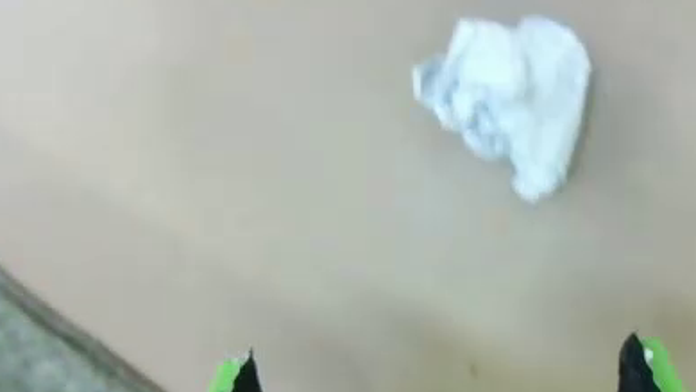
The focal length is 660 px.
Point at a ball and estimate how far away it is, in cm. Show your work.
Position in the image: (509, 101)
Opposite edges: (454, 30), (577, 142)
Size in the image = sqrt((577 - 454)**2 + (142 - 30)**2) = 166 px
Physical size ~ 5.3 cm
Distance = focal length * physical size / size in the image = 660 * 5.3 / 166 = 21.1 cm
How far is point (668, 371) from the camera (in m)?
0.12
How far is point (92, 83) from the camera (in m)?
0.27
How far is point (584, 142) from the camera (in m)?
0.22
